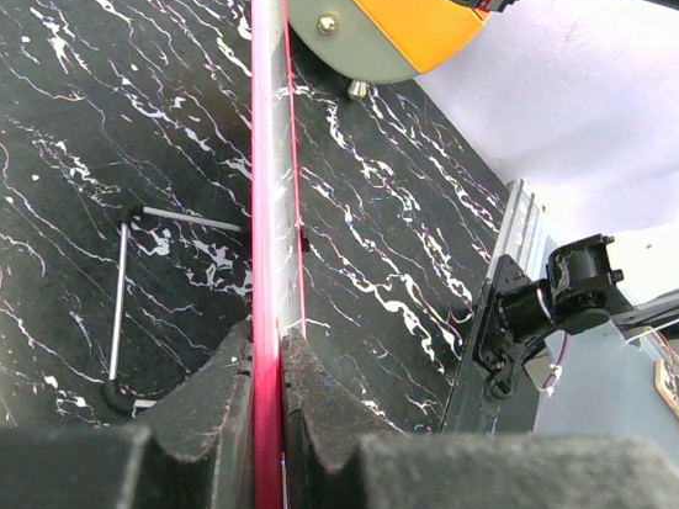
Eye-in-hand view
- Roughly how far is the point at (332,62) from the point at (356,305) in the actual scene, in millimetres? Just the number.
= 290
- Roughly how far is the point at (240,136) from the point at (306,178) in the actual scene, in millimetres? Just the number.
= 81
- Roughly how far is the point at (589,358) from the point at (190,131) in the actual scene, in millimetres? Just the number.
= 651
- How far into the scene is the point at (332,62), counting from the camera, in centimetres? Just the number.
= 62.5
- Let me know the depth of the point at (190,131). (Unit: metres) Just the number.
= 0.471
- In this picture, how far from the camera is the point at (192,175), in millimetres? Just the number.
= 453
